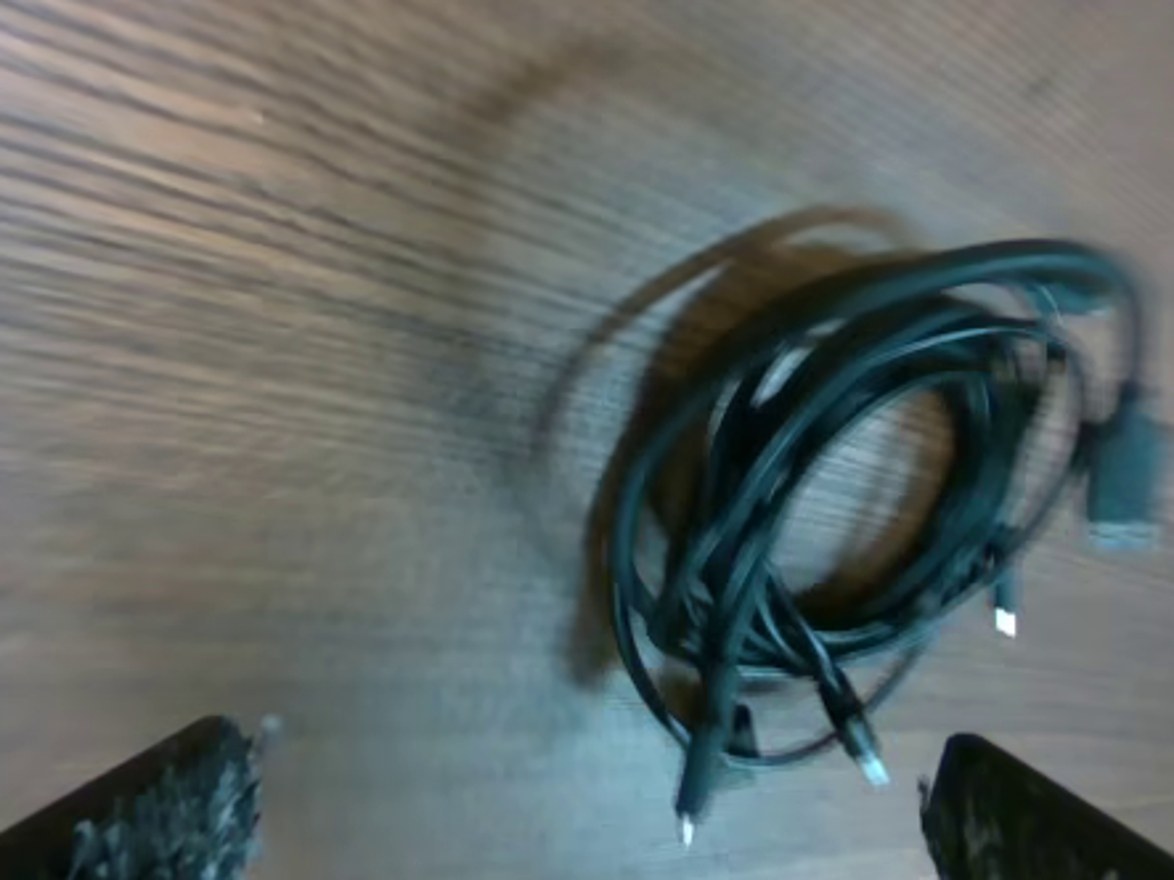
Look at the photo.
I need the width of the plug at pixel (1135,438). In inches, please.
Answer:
0.6 inches
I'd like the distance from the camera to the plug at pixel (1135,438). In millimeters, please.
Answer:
162 millimeters
